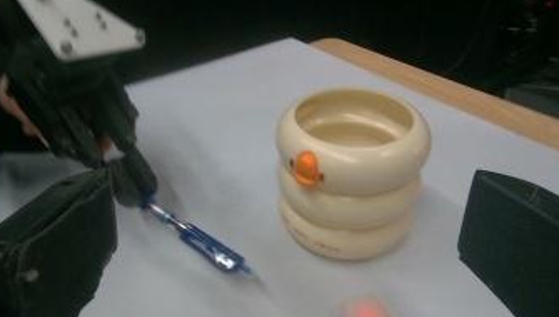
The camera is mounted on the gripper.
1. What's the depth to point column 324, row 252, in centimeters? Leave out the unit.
26.5
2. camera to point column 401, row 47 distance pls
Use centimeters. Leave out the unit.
155.6
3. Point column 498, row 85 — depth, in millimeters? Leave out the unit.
1711
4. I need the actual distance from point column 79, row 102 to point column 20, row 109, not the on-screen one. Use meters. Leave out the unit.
0.039
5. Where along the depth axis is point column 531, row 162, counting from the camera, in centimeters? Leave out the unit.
36.0
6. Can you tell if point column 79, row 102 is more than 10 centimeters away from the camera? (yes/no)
Yes.
